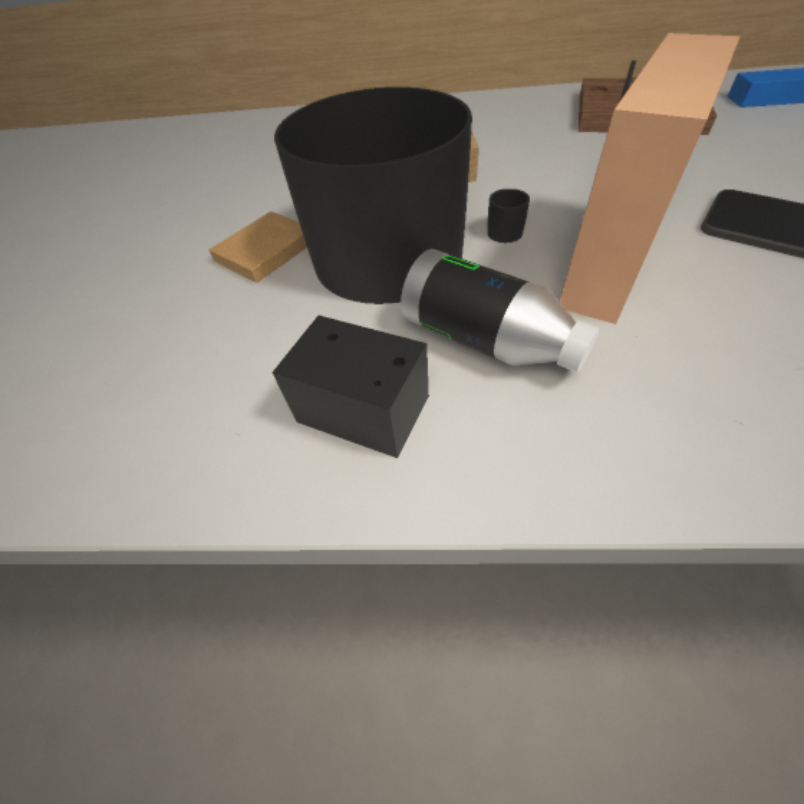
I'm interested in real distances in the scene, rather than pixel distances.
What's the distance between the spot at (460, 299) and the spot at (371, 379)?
87 mm.

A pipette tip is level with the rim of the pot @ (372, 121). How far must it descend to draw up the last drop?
105 mm.

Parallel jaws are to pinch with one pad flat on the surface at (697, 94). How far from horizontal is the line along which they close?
90 degrees.

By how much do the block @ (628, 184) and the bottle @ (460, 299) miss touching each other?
33 mm.

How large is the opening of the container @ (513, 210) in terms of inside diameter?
30 mm.

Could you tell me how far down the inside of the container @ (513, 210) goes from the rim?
31 mm.

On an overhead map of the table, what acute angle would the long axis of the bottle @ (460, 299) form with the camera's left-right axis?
36 degrees.

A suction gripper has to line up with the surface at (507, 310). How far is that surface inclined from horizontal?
36 degrees.

